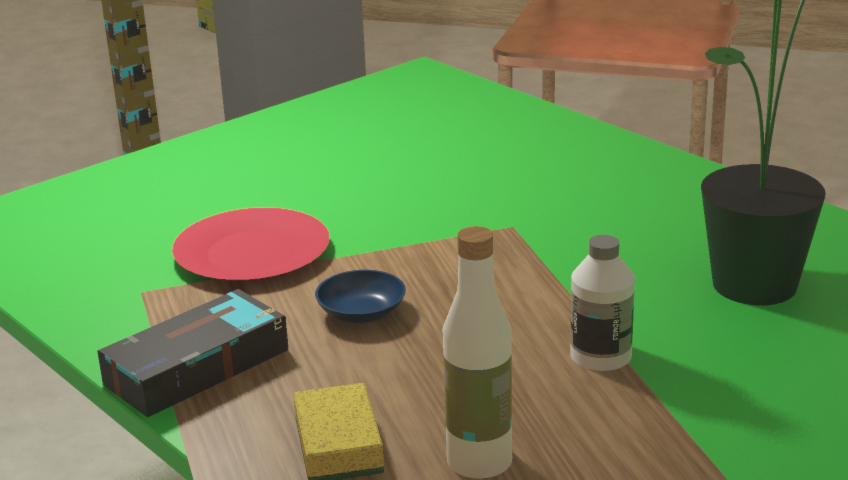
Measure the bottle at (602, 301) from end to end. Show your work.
Actual span: about 13.8 cm
Opposite edges: (601, 370), (603, 235)
Span in the image = sqrt((603 - 601)^2 + (370 - 235)^2) = 135 px
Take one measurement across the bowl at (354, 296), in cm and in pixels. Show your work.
Actual span: about 9.6 cm
Opposite edges: (315, 296), (403, 296)
Span in the image = 403 - 315 = 88 px
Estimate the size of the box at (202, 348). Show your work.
Actual span: about 18.8 cm
Opposite edges: (109, 389), (281, 314)
Span in the image = sqrt((281 - 109)^2 + (389 - 314)^2) = 188 px
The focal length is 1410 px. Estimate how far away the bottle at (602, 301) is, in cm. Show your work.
Depth = focal length * actual span / span in the image = 1410 * 13.8 / 135 = 144.1 cm
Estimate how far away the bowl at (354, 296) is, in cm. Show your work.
Depth = focal length * actual span / span in the image = 1410 * 9.6 / 88 = 153.8 cm
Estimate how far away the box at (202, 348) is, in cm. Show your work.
Depth = focal length * actual span / span in the image = 1410 * 18.8 / 188 = 141.0 cm
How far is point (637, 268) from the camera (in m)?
1.60
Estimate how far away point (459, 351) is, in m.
1.21
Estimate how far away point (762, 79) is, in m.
3.81
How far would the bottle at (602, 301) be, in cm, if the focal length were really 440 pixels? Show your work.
Depth = focal length * actual span / span in the image = 440 * 13.8 / 135 = 45.0 cm
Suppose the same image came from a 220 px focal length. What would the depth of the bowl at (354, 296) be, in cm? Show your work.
Depth = focal length * actual span / span in the image = 220 * 9.6 / 88 = 24.0 cm
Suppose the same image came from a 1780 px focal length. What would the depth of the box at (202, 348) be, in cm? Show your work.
Depth = focal length * actual span / span in the image = 1780 * 18.8 / 188 = 178.0 cm
